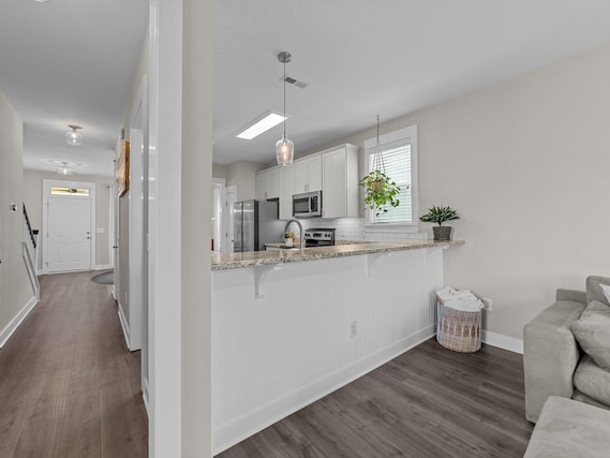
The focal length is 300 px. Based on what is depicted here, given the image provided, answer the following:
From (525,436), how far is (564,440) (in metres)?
0.77

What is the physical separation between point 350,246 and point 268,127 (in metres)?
1.84

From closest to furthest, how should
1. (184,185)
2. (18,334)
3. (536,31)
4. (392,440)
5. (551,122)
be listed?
(184,185)
(392,440)
(536,31)
(551,122)
(18,334)

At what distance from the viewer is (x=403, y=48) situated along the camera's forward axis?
7.33ft

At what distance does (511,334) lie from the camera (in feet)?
9.08

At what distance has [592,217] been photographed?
232cm

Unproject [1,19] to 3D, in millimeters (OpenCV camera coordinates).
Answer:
(-1971, -1357, 1932)

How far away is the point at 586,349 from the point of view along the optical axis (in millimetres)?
1608

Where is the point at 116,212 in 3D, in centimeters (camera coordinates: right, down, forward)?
(-281, -24, 444)

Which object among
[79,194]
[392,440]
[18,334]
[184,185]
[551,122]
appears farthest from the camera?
[79,194]

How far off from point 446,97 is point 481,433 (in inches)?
114

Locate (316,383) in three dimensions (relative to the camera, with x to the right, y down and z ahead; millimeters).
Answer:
(80, 1051, 2033)

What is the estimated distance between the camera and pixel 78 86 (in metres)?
2.82

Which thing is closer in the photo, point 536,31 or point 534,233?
point 536,31

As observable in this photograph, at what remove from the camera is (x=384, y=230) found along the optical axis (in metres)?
3.87

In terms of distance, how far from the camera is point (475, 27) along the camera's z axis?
201 centimetres

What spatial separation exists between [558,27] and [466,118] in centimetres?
103

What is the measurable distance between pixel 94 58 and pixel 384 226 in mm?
3353

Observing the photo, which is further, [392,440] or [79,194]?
[79,194]

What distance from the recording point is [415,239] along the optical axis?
11.4 ft

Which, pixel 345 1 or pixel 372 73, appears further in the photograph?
pixel 372 73

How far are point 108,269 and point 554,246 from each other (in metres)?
8.95

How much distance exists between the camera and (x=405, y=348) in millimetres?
2786
